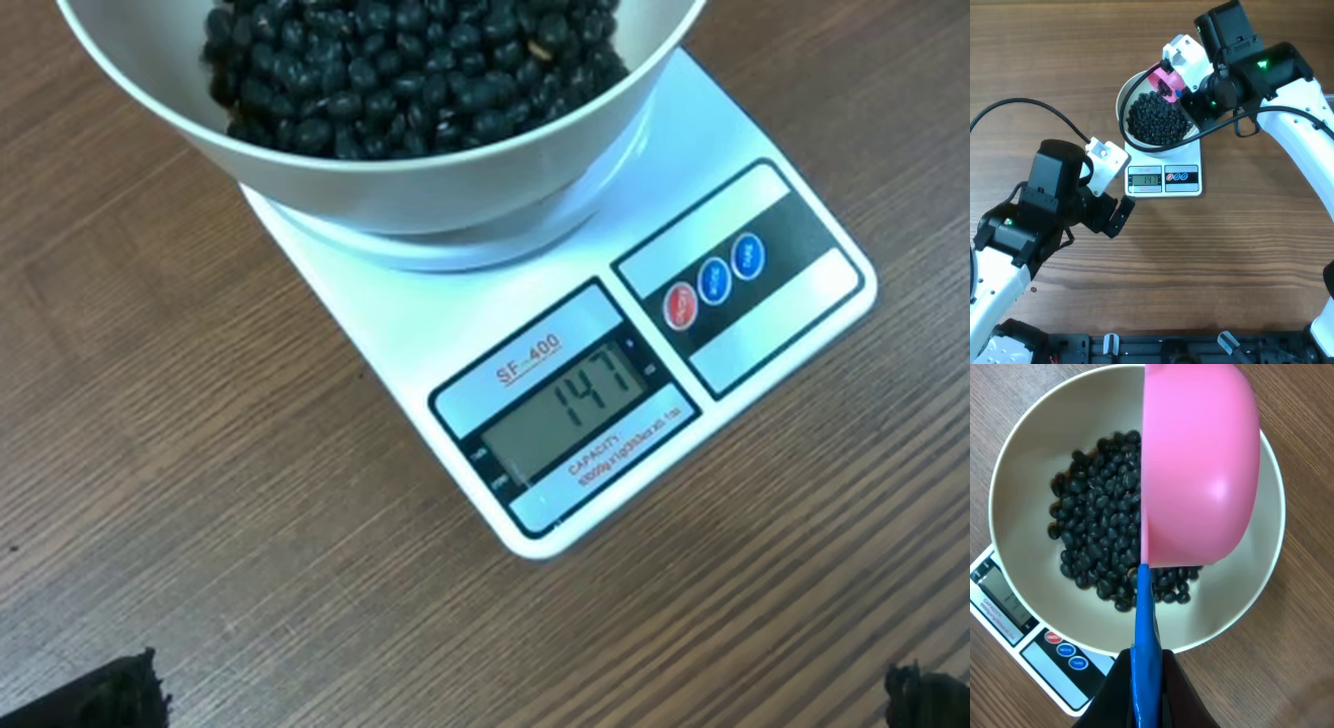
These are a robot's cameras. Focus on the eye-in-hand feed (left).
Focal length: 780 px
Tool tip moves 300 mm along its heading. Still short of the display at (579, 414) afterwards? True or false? False.
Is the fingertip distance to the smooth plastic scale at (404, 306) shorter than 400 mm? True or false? True.
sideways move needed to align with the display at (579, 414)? It comes to 11 mm right.
